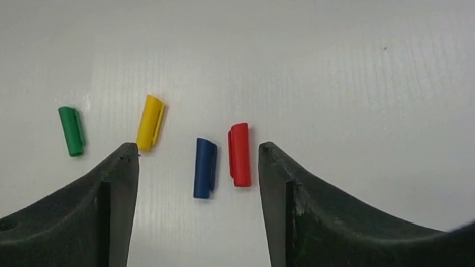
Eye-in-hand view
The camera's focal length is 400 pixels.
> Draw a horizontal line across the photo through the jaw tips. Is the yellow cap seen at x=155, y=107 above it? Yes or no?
Yes.
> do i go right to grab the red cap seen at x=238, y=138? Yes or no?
Yes.
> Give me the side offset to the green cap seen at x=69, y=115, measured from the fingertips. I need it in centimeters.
10.4 to the left
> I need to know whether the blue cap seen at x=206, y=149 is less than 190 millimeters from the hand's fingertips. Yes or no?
Yes.
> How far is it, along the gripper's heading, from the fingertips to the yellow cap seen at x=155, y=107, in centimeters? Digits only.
10.4
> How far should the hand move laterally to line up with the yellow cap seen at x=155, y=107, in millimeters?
32 to the left
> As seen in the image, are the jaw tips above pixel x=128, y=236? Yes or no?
Yes.
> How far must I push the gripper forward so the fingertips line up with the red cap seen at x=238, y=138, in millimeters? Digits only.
70
